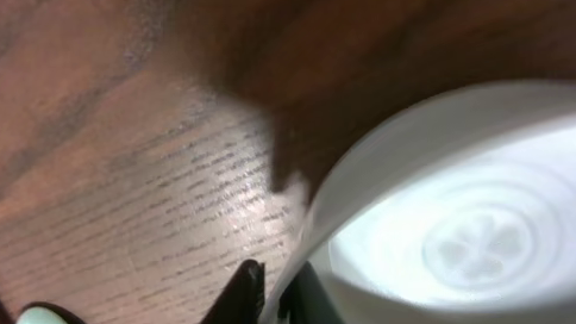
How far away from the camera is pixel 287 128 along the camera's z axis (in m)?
0.10

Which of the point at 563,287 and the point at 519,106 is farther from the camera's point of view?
the point at 563,287

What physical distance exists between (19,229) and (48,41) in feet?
0.22

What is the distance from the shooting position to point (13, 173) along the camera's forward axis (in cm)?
11.4

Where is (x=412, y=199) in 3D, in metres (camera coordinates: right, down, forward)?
(0.033, 0.010, 0.105)

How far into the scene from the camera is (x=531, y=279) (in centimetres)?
11.5

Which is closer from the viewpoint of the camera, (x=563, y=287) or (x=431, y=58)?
(x=431, y=58)

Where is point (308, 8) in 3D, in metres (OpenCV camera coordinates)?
(0.005, -0.035, 0.087)

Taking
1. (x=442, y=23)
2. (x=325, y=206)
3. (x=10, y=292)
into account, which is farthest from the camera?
(x=10, y=292)

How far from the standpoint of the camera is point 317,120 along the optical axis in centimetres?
10.0

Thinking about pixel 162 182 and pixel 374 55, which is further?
pixel 162 182

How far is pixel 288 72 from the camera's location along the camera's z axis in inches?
3.70

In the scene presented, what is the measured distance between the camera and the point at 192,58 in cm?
9.4

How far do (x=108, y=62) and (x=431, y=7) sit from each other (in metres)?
0.08

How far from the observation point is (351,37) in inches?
3.51

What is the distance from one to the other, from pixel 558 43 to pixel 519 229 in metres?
0.05

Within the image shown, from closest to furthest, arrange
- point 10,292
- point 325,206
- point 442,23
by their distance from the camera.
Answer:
point 442,23 → point 325,206 → point 10,292

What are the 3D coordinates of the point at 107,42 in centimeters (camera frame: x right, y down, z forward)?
(-4.5, -3.0, 9.3)

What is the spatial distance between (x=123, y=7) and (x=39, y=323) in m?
0.13

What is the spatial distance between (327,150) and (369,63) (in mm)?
25

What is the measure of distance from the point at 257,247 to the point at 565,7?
0.10 metres

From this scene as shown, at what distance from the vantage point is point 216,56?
0.306ft

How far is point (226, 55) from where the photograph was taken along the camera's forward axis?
9.3cm
